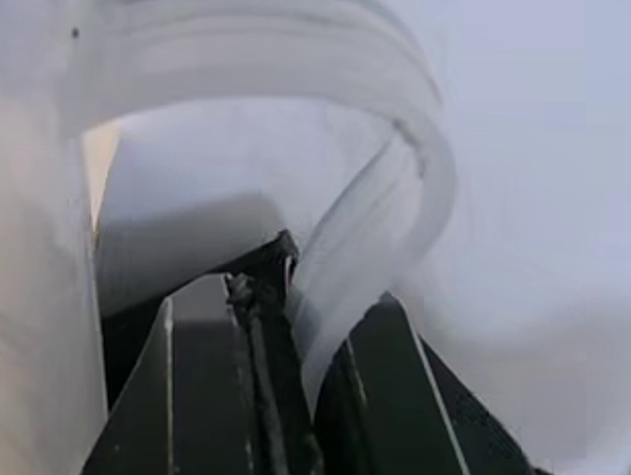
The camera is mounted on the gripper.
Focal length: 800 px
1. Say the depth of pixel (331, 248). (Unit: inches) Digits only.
3
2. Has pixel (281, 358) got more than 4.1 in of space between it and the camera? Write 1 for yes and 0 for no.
0
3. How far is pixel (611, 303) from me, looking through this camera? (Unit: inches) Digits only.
35
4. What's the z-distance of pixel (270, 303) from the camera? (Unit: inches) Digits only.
3
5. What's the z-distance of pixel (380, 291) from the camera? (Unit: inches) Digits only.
3
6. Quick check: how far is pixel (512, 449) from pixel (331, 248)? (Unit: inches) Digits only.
1
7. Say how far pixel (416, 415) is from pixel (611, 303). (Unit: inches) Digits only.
35
